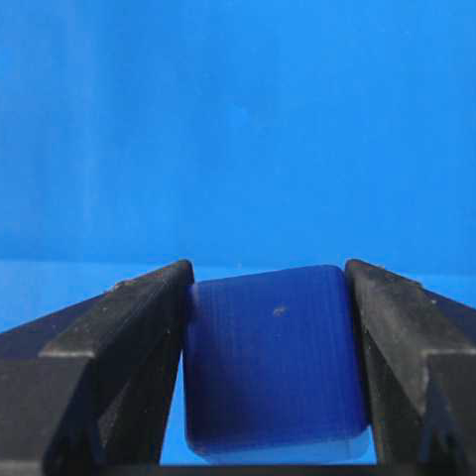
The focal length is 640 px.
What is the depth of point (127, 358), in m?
0.109
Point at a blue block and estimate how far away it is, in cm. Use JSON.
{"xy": [272, 366], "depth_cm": 12.7}
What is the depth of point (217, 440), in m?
0.119
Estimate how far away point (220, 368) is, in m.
0.128
